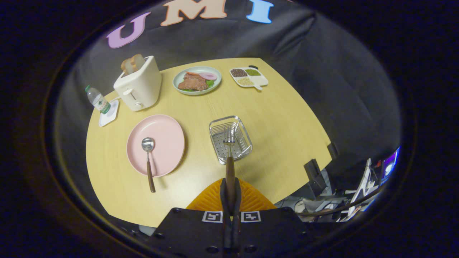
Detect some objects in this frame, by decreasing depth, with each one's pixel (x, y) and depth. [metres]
- white divided dish: [257, 81], 0.466 m
- cooked meat: [190, 82], 0.376 m
- metal wire basket: [243, 146], 0.333 m
- pink plate: [168, 135], 0.313 m
- spoon with wooden handle: [147, 143], 0.286 m

